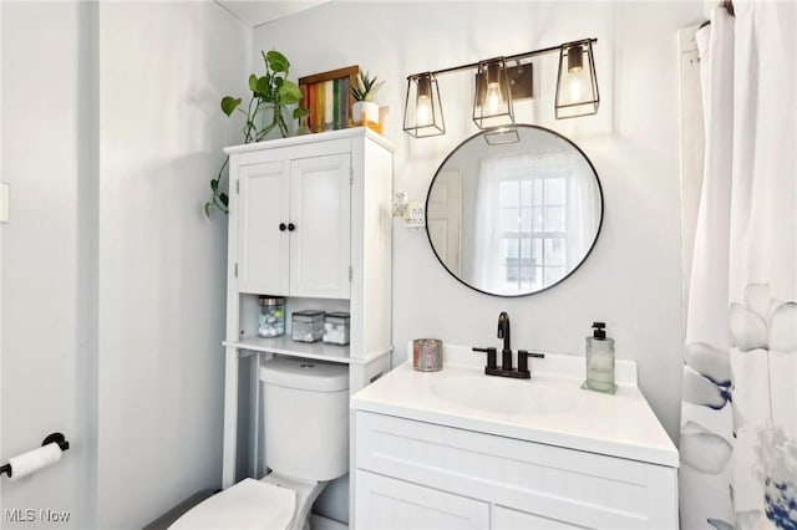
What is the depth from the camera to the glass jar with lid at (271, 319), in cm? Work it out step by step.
Edge pixels: (272, 295), (271, 338)
Actual size across the line of sight ≈ 19.3 cm
Size in pixels = sqrt((272 - 271)^2 + (338 - 295)^2) = 43 px
Focal length ≈ 400 px
Distance = focal length * actual size / size in pixels = 400 * 19.3 / 43 = 179.5 cm
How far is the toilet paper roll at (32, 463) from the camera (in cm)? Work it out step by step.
Edge pixels: (11, 471), (62, 450)
Actual size across the line of sight ≈ 16.8 cm
Size in pixels = sqrt((62 - 11)^2 + (471 - 450)^2) = 55 px
Distance = focal length * actual size / size in pixels = 400 * 16.8 / 55 = 122.2 cm
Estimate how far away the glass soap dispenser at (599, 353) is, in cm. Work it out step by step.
Edge pixels: (603, 322), (598, 392)
Actual size across the line of sight ≈ 22.7 cm
Size in pixels = sqrt((603 - 598)^2 + (392 - 322)^2) = 70 px
Distance = focal length * actual size / size in pixels = 400 * 22.7 / 70 = 129.7 cm
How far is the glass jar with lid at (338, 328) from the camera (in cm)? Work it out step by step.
Edge pixels: (336, 311), (336, 345)
Actual size across the line of sight ≈ 14.5 cm
Size in pixels = 345 - 311 = 34 px
Distance = focal length * actual size / size in pixels = 400 * 14.5 / 34 = 170.6 cm
